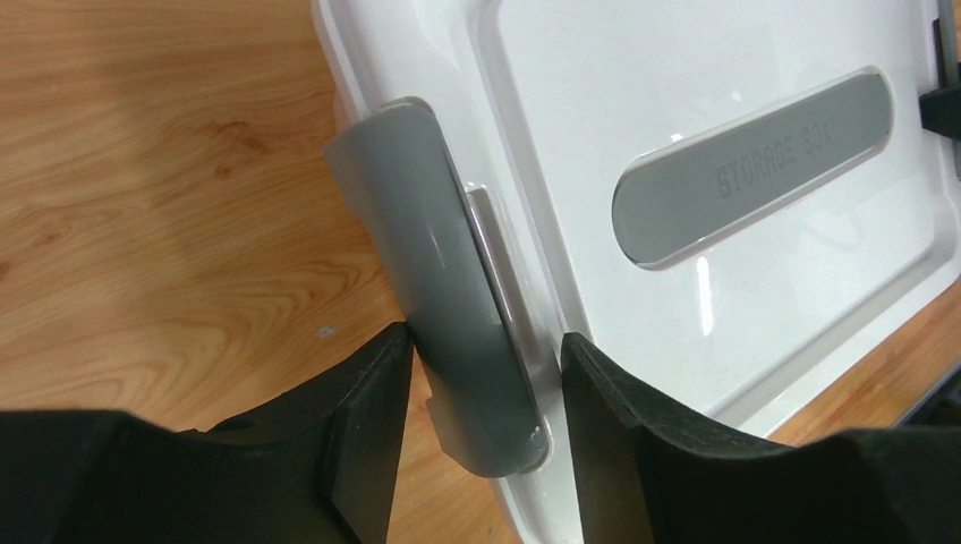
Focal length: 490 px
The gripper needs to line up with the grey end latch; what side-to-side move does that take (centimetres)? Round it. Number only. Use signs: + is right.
-1
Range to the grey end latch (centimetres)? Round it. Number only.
13
